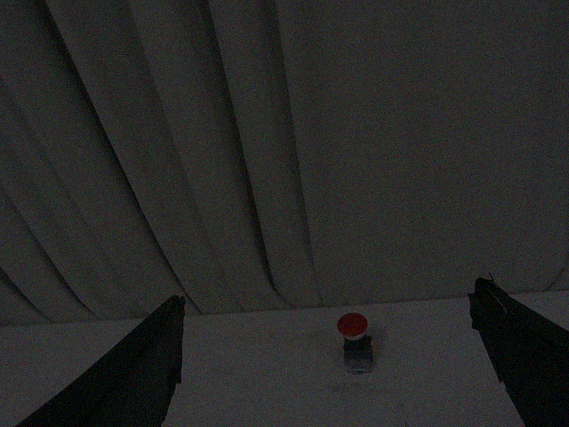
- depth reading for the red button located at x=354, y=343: 46.5 cm.
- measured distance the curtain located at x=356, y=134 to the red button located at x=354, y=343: 26.9 cm.
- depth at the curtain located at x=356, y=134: 42.8 cm.
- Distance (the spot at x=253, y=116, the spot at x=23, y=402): 59.8 cm.
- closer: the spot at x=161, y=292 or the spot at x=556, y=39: The spot at x=556, y=39.
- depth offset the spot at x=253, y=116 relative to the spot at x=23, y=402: -14.8 cm.
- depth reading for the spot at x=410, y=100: 39.9 cm.
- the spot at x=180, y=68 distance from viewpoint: 40.6 cm.
